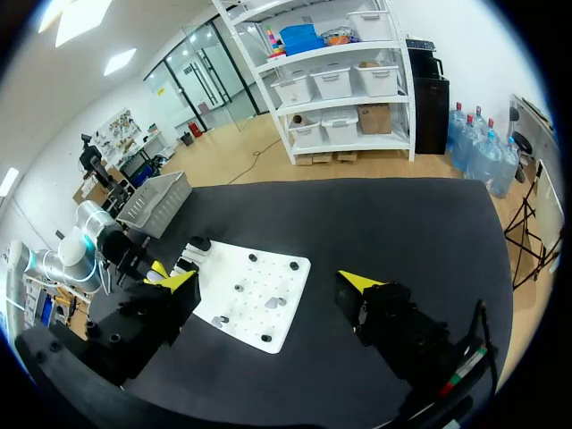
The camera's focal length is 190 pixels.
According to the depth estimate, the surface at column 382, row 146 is 1.32 metres from the camera.
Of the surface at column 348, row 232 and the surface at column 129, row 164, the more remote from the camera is the surface at column 129, row 164.
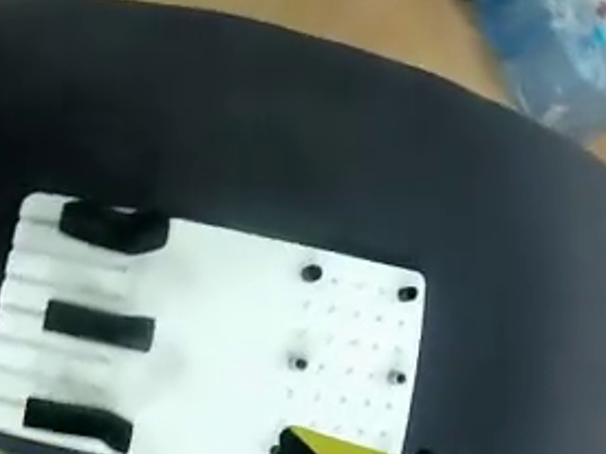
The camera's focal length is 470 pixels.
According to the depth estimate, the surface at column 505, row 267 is 0.39 metres from the camera.
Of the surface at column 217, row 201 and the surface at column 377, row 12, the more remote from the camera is the surface at column 377, row 12.
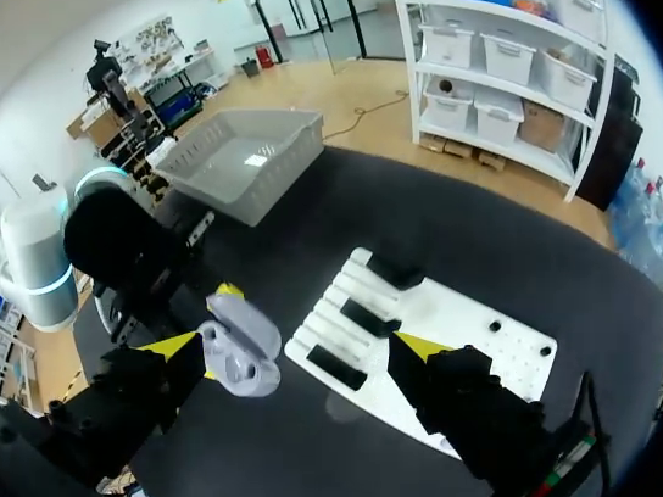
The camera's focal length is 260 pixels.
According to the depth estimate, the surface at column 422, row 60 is 1.10 metres from the camera.
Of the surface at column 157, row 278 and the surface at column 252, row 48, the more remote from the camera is the surface at column 252, row 48.
